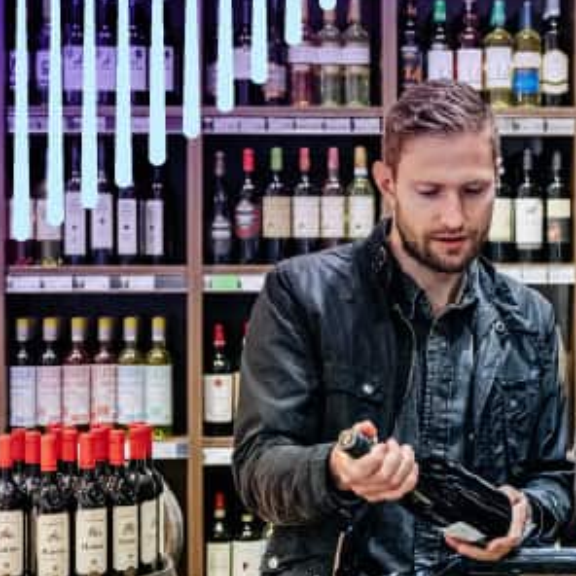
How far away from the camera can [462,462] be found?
2.36 meters

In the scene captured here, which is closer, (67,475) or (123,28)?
(67,475)

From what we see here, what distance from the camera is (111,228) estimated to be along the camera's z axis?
4695 millimetres

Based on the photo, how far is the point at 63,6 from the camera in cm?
481

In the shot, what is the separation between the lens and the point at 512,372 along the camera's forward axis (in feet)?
7.88

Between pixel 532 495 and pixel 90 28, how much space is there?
2282 millimetres

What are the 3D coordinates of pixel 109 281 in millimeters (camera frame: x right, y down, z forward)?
(-513, -18, 4623)

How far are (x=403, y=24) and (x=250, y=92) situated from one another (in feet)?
1.72

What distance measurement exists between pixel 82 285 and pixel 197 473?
639mm

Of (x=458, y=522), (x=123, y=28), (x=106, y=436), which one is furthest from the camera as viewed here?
(x=123, y=28)

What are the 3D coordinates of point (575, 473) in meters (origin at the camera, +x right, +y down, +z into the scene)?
(0.45, 0.29, 2.45)

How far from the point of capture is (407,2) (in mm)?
4778

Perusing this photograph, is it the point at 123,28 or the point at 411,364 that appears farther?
the point at 123,28

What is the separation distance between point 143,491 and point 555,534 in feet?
4.26

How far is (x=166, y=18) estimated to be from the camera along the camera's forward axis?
16.1 feet

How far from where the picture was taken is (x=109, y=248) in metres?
4.70

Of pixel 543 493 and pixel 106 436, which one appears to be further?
pixel 106 436

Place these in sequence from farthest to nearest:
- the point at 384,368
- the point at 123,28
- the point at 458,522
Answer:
the point at 123,28 > the point at 384,368 > the point at 458,522

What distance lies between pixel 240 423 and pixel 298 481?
26 centimetres

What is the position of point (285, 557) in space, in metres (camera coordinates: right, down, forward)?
(0.00, 0.40, 2.32)

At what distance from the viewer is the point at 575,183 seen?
4674 millimetres

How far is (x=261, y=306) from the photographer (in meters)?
2.41

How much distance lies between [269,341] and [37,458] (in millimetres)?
1059
